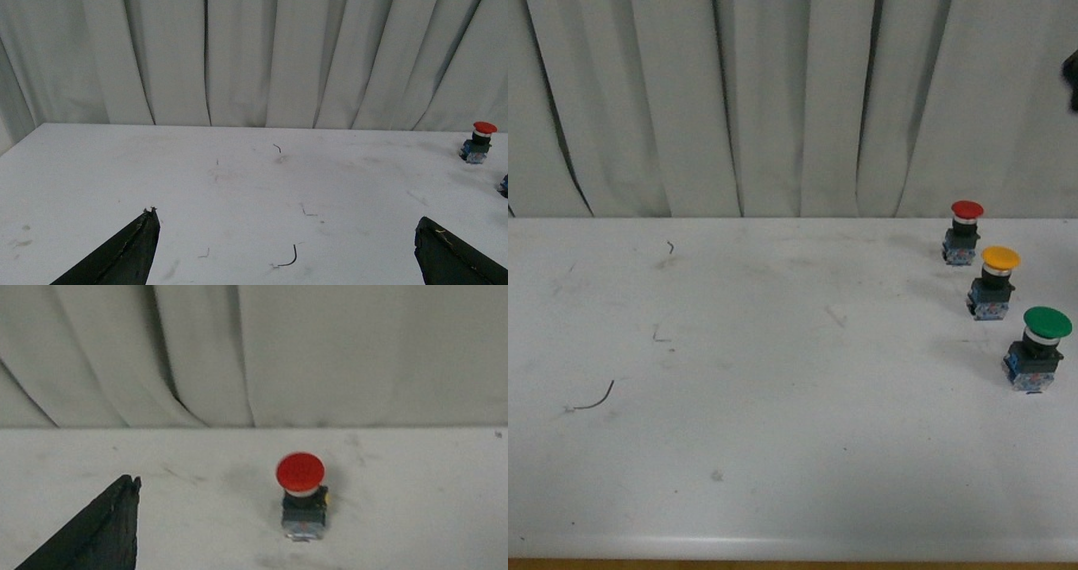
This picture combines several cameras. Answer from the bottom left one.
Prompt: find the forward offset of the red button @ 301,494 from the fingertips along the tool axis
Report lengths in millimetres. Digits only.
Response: 197

